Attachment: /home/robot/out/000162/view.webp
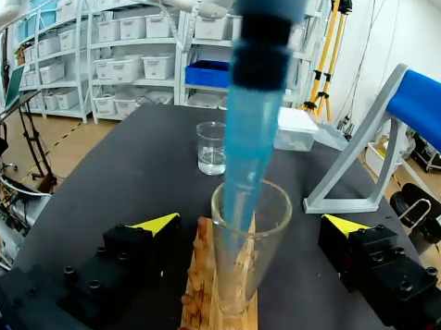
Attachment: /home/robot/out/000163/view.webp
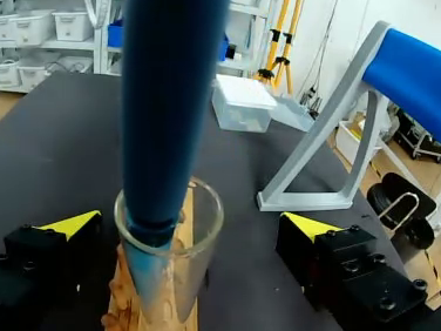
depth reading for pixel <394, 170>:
2.1 meters
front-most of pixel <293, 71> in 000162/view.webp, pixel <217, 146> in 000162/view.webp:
pixel <217, 146> in 000162/view.webp
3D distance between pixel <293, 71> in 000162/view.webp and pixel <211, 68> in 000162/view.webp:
0.9 meters
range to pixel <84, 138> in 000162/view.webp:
1.8 meters
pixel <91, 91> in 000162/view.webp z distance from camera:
1.8 meters
